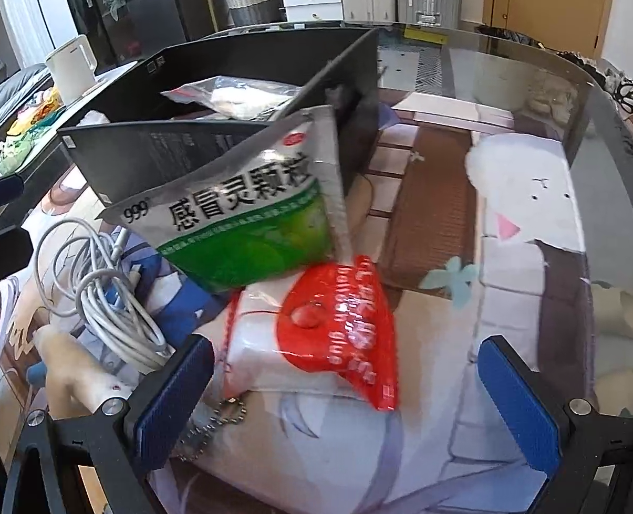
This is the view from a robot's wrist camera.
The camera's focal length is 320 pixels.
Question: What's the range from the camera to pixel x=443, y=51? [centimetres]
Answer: 32.7

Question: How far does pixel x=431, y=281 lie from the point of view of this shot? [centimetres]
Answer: 13.6

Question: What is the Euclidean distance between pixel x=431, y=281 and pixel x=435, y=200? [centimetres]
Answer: 5.1

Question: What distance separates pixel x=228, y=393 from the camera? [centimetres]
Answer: 11.4

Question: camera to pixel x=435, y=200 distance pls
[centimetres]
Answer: 16.3

